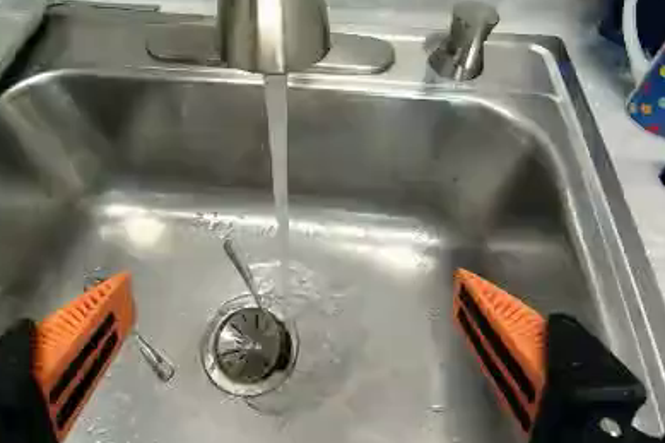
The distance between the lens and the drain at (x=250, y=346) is 48.0 centimeters.
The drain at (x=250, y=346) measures 10.6 centimeters across.
